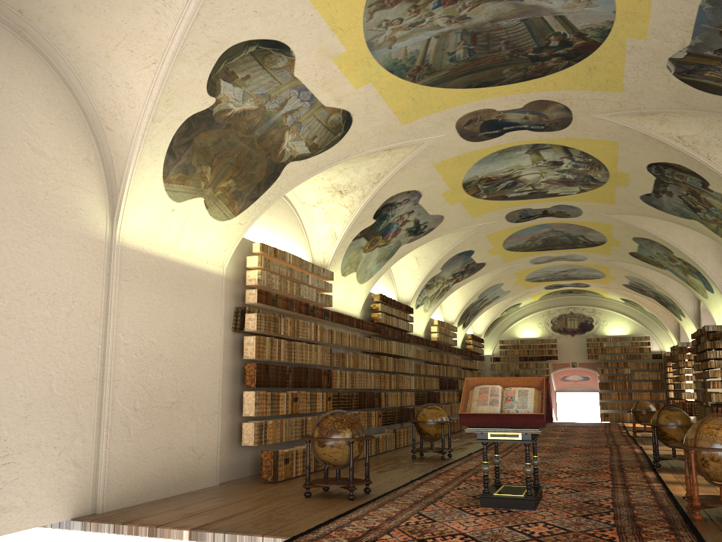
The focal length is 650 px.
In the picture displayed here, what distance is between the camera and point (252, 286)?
13559mm

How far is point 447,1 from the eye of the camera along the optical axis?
9.79 meters

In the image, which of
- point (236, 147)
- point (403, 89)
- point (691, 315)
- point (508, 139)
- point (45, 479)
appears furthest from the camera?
point (691, 315)

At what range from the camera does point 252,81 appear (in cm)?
1037

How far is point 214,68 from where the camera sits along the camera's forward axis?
382 inches

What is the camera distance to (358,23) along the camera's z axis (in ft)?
32.8

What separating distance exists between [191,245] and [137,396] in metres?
2.98

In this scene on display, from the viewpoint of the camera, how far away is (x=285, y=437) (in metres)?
13.8

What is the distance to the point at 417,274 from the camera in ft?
78.9

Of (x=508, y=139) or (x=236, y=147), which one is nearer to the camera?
(x=236, y=147)

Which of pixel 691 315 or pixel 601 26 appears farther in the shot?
pixel 691 315

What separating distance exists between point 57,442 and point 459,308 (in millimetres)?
24324

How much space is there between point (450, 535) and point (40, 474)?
541cm

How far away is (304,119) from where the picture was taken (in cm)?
1196

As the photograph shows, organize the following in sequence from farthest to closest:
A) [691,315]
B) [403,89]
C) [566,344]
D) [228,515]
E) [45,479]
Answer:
[566,344], [691,315], [403,89], [228,515], [45,479]

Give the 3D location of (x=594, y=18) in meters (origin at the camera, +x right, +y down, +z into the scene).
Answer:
(3.54, -3.81, 9.96)

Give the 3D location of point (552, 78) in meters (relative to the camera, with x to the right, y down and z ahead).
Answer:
(3.53, -3.54, 12.13)

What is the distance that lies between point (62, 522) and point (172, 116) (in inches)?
240

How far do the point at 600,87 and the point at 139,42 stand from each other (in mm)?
8117

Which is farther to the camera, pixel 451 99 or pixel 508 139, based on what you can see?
pixel 508 139

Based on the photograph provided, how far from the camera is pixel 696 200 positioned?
16.0m

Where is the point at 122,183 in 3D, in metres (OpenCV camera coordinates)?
(-3.66, -1.35, 10.02)

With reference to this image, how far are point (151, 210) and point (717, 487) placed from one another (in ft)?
37.0
